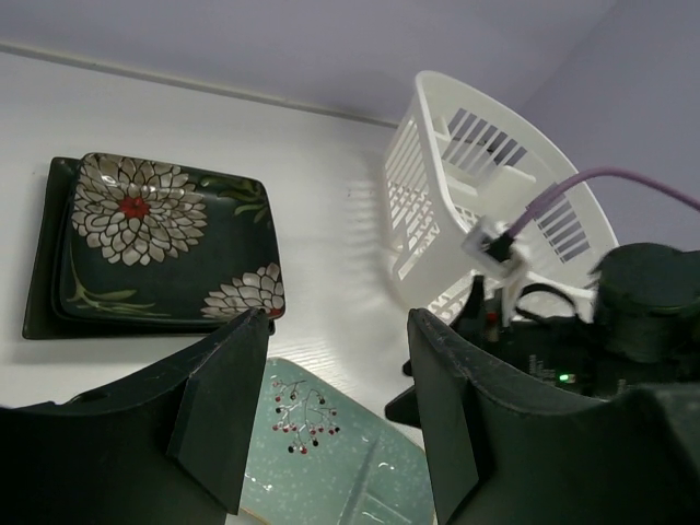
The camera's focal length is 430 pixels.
To center on the pale mint plate at (329, 464), the arm must translate left.
To center on the flowered plate at (171, 243), the arm must translate left.
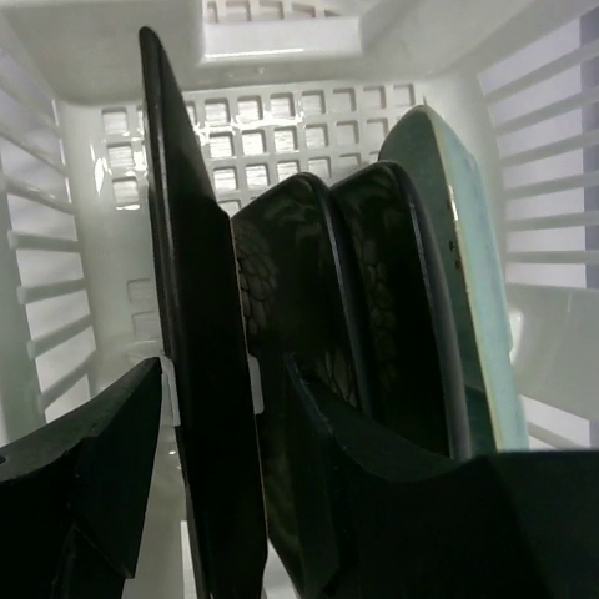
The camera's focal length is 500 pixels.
To center on the pale mint plate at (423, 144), the arm must translate right.
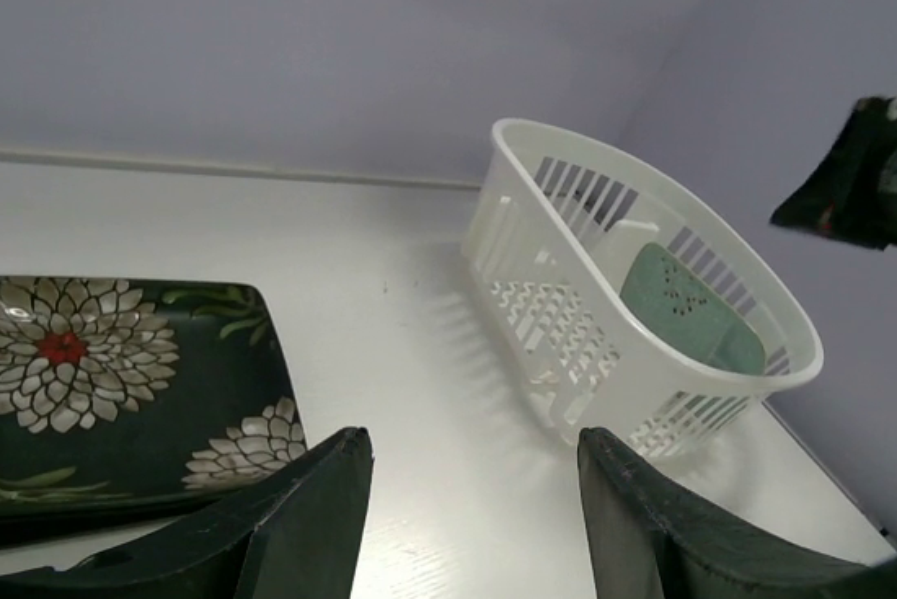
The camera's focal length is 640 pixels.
To center on the flowered plate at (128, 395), the arm must translate left.
